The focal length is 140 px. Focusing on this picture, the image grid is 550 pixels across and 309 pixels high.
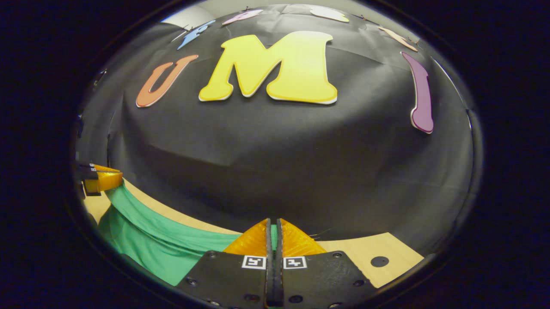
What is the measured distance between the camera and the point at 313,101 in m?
0.240

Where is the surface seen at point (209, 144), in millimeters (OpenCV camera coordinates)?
(-148, -34, 281)

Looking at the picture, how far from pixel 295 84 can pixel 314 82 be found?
0.131ft

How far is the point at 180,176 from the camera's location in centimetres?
30.4

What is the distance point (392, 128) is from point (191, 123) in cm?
47.4

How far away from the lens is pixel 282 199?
282 millimetres

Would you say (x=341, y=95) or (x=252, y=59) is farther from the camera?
(x=252, y=59)

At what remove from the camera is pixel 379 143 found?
0.754 feet

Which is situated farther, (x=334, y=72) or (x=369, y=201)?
(x=369, y=201)

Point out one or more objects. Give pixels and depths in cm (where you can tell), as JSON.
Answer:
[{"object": "shirt", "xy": [163, 249]}, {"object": "black cloth wall", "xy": [279, 163], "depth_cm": 26.6}]

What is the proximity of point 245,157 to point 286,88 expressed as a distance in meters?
0.182

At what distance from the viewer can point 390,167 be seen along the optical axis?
235 mm

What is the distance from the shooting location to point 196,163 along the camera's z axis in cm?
28.9

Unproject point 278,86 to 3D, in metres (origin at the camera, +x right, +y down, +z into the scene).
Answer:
(0.005, -0.169, 0.250)

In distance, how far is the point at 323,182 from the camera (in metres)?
0.265

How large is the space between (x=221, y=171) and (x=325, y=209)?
0.250m

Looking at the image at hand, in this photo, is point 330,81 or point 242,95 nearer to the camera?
point 330,81

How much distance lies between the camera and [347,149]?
244 millimetres
